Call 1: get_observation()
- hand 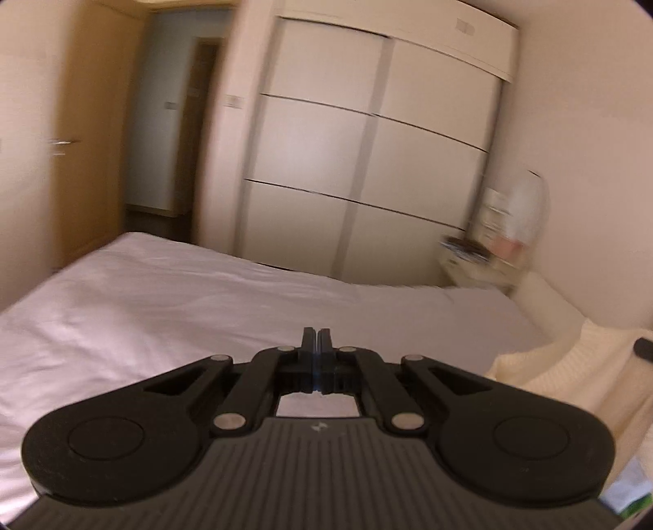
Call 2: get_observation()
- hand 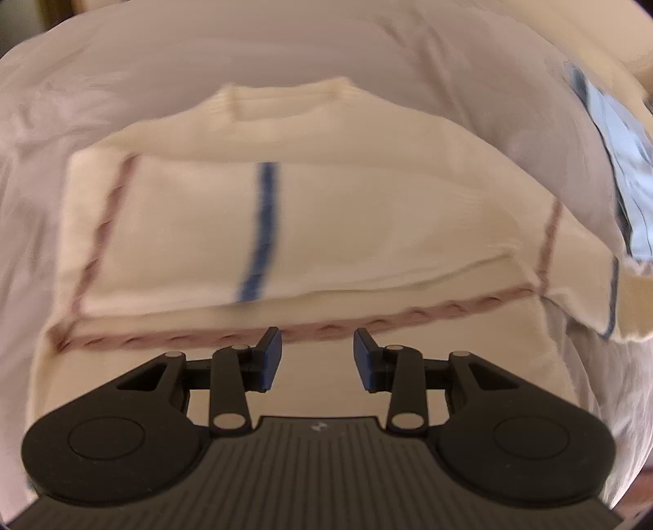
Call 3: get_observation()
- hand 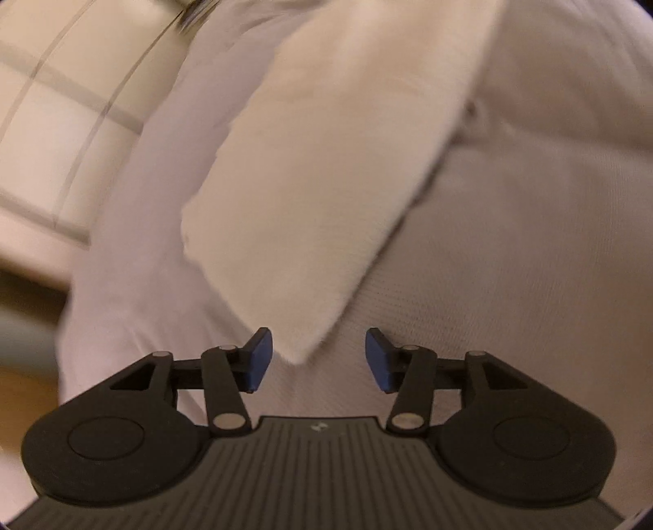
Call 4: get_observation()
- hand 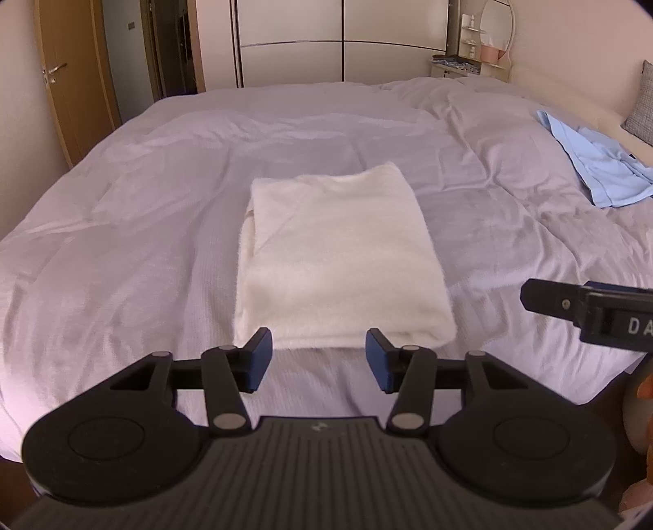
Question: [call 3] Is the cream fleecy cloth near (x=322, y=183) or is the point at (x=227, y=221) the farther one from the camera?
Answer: The point at (x=227, y=221).

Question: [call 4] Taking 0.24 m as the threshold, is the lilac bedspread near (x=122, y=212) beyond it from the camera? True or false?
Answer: True.

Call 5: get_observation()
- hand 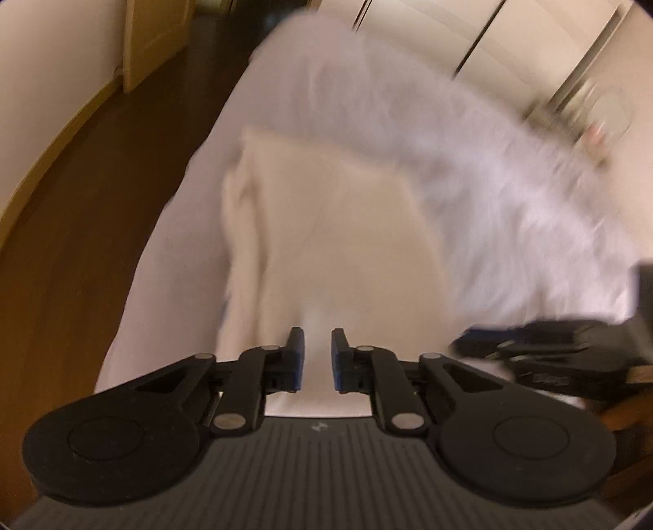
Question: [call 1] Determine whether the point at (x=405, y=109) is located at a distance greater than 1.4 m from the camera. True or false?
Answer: True.

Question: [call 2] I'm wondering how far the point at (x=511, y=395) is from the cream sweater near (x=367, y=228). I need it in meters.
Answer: 0.20 m.

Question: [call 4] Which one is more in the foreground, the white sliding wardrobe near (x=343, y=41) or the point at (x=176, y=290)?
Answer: The point at (x=176, y=290).

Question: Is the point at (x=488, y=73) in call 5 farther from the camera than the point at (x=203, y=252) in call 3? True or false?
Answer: True.

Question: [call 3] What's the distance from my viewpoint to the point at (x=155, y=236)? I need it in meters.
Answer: 0.38 m.

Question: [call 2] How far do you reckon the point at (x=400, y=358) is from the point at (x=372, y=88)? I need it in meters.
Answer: 0.35 m.

